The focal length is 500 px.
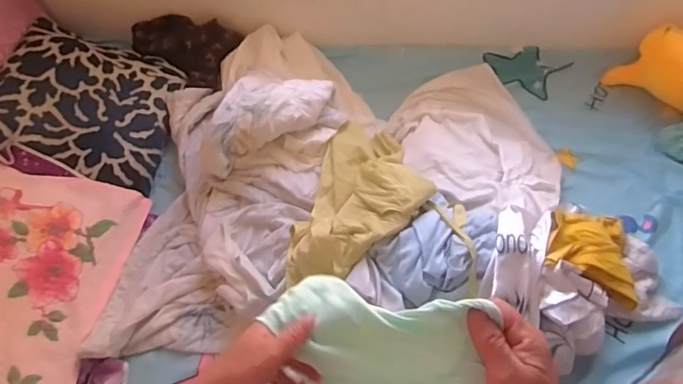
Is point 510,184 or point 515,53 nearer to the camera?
point 510,184

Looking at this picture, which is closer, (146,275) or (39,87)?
(146,275)

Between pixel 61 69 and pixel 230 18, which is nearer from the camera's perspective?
pixel 61 69

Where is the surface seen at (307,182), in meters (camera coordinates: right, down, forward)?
(-0.075, -0.021, 1.097)

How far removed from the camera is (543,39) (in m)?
1.282

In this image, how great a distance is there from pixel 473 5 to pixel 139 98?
875 millimetres

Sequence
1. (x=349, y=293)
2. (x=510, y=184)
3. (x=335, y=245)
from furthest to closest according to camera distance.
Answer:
(x=510, y=184) → (x=335, y=245) → (x=349, y=293)

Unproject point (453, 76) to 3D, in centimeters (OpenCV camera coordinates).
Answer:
(28.5, -29.6, 128.0)

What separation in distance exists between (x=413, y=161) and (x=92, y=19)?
3.442 ft

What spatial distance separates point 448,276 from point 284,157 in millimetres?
465

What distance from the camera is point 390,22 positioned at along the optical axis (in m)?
1.330

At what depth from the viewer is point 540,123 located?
3.997 feet

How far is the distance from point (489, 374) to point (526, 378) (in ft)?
0.084

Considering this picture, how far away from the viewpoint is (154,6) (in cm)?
138.6

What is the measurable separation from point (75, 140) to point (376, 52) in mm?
818

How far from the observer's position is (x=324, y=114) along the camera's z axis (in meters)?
1.136

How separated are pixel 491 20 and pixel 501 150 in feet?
1.238

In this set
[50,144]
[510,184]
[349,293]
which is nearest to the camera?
[349,293]

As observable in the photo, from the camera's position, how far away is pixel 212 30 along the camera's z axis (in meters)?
1.340

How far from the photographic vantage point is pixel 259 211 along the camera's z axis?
1080 mm

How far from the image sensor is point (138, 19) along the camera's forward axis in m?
1.428

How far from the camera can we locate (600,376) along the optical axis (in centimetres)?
90.2

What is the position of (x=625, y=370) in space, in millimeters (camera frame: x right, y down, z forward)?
(491, 310, 885)
